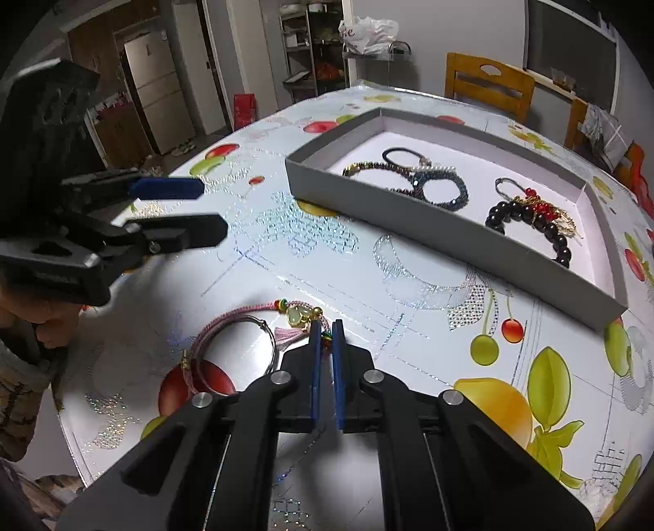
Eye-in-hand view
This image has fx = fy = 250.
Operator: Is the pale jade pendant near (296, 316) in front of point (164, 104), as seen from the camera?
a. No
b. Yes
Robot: b. Yes
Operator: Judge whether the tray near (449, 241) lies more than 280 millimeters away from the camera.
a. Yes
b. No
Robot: b. No
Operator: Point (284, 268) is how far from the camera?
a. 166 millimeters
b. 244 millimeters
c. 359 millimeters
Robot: a. 166 millimeters
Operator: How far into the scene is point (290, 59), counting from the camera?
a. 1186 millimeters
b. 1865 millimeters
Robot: b. 1865 millimeters
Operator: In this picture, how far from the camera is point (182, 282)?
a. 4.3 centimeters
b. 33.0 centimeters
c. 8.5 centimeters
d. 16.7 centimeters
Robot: d. 16.7 centimeters
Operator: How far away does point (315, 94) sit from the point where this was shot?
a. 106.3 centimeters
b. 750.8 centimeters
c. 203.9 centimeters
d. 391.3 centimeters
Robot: c. 203.9 centimeters
